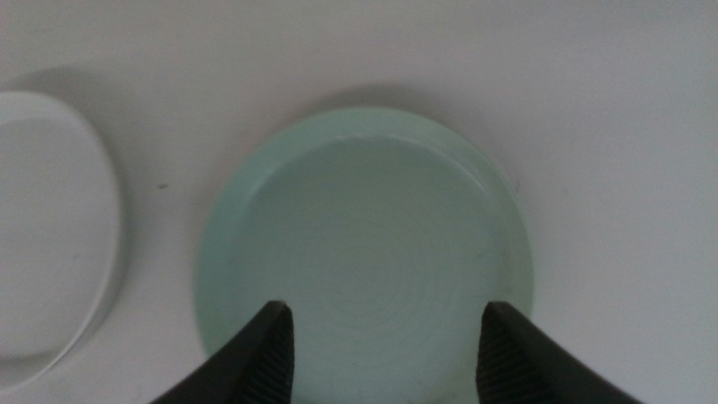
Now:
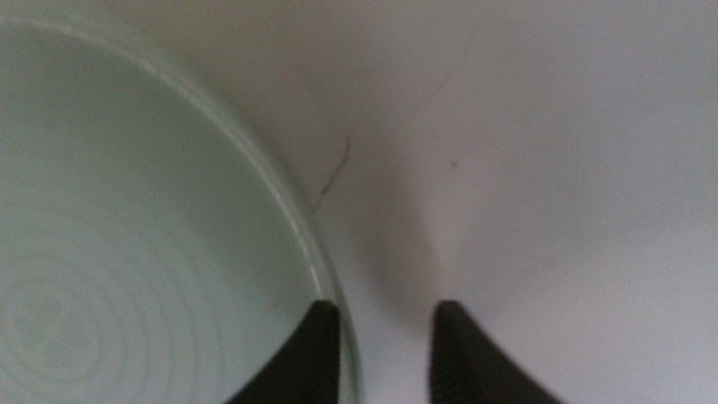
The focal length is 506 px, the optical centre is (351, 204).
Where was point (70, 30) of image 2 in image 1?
[406, 138]
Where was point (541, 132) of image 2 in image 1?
[607, 182]
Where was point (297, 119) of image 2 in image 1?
[498, 177]
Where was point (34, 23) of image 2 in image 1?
[388, 135]
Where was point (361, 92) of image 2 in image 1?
[528, 166]
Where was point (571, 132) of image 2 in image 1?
[619, 182]
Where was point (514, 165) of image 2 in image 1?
[596, 195]
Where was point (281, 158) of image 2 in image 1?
[491, 191]
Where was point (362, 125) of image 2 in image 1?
[528, 179]
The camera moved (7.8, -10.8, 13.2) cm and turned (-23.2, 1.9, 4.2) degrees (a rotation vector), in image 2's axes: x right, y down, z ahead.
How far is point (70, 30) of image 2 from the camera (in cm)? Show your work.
In image 1: (406, 138)
Lens distortion: small
Without the rotation = (406, 138) rotated by (23.2, -1.9, -4.2) degrees = (382, -99)
Disparity in x = 382 - 70 = 312 px
Pixels from centre = 382 - 351 = 31 px
Depth = (focal length * move right - pixels from centre * move ahead) / disparity = (506 * 7.8 - 31 * 13.2) / 312 = (3946.8 - 409.2) / 312 = 3537.6 / 312 = 11.3 cm
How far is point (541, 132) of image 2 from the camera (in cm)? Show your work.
In image 1: (607, 182)
Lens distortion: small
Without the rotation = (607, 182) rotated by (23.2, -1.9, -4.2) degrees = (604, -58)
Disparity in y = -58 - 132 = -190 px
Pixels from centre = -58 - 204 = -262 px
Depth = (focal length * move down - pixels from centre * move ahead) / disparity = (506 * (-10.8) - (-262) * 13.2) / (-190) = (-5464.8 - (-3458.4)) / (-190) = -2006.4 / (-190) = 10.6 cm
